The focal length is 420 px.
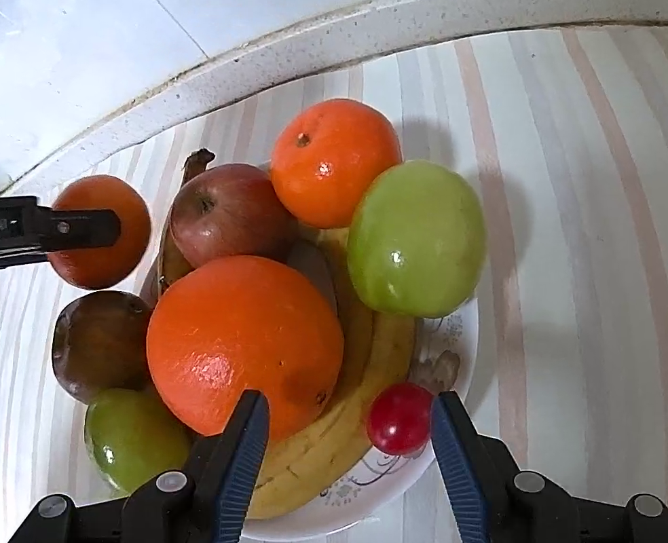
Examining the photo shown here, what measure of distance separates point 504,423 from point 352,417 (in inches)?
2.82

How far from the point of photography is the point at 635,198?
0.18 meters

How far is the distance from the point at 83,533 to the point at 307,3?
13.07 inches

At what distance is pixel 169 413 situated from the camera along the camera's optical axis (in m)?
0.18

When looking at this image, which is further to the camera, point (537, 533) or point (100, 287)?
point (100, 287)

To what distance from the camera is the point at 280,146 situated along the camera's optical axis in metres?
0.19

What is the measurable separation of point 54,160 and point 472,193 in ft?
1.57

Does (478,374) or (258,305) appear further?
(478,374)

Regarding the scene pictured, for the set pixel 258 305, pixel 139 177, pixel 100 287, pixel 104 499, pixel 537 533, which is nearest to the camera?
pixel 537 533

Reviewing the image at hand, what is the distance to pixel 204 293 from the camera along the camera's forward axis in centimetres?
14.8

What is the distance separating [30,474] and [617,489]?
470 mm

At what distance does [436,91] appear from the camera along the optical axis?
0.26 meters

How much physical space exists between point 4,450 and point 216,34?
47.8 centimetres

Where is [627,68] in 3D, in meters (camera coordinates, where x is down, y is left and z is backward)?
(-0.144, -0.199, -0.210)

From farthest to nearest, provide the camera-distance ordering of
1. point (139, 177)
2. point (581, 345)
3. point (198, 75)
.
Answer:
point (139, 177) > point (198, 75) > point (581, 345)

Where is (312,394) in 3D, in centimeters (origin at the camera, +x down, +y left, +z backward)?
(4.4, 0.8, -14.5)

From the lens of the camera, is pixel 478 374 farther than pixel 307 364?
Yes

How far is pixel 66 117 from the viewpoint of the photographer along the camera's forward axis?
0.37m

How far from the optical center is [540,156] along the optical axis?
0.21 m

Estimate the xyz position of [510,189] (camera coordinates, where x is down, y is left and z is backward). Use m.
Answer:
(-0.047, -0.097, -0.216)

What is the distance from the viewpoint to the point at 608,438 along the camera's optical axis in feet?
0.49

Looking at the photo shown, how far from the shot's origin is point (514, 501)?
69mm

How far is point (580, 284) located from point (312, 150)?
0.468ft
